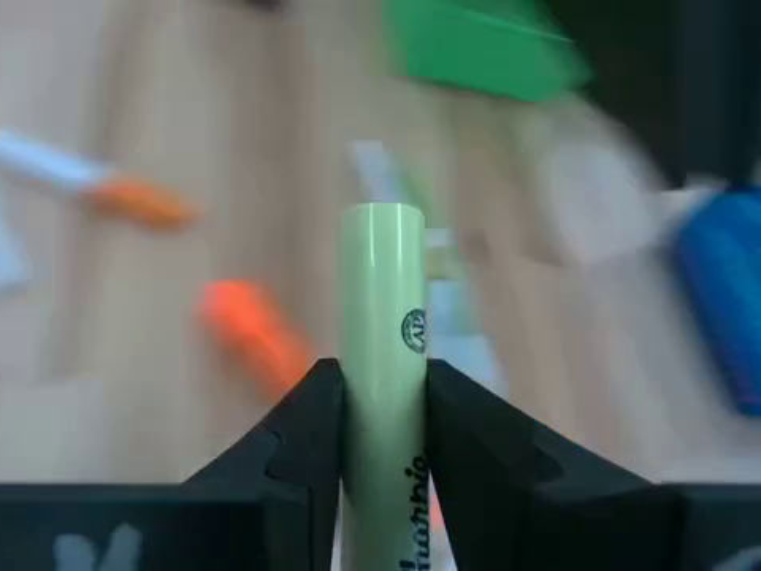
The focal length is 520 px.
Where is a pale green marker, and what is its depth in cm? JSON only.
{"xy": [378, 302], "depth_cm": 9.5}
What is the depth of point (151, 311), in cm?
20.0
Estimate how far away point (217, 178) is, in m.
0.243
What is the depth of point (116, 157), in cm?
22.8
